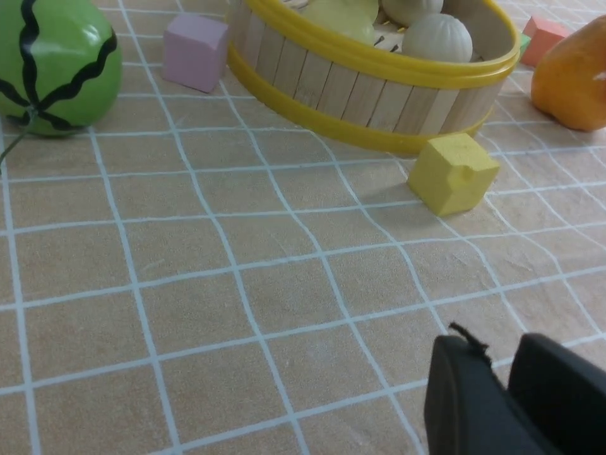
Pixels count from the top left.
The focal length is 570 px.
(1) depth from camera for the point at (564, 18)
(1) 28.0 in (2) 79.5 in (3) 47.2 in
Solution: (1)
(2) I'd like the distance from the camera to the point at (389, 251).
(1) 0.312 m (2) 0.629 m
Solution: (1)
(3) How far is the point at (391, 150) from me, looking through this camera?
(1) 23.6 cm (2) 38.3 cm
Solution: (2)
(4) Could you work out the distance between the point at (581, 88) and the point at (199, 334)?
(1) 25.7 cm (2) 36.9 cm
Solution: (2)
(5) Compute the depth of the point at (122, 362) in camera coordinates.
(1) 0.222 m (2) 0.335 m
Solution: (1)
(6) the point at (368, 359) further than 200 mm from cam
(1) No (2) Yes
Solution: (2)
